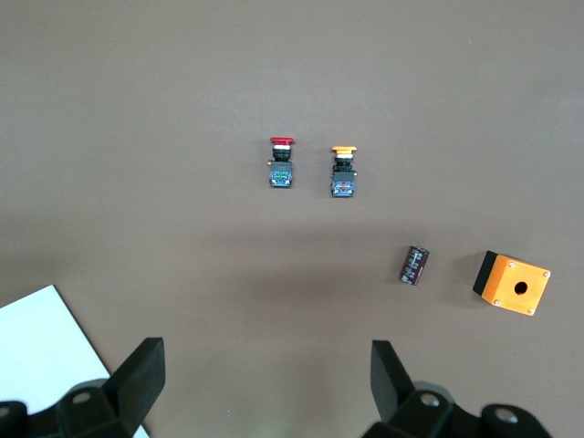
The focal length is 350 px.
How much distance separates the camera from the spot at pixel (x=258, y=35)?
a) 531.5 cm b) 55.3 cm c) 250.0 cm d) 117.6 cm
b) 55.3 cm
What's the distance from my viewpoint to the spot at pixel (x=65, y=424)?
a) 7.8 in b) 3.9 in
b) 3.9 in
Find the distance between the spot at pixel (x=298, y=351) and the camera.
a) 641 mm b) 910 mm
a) 641 mm
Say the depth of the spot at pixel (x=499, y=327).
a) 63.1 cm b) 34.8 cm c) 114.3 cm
a) 63.1 cm
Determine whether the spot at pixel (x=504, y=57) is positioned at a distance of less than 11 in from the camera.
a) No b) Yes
a) No
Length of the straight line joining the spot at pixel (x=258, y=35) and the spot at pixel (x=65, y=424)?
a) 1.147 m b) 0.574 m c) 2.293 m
b) 0.574 m
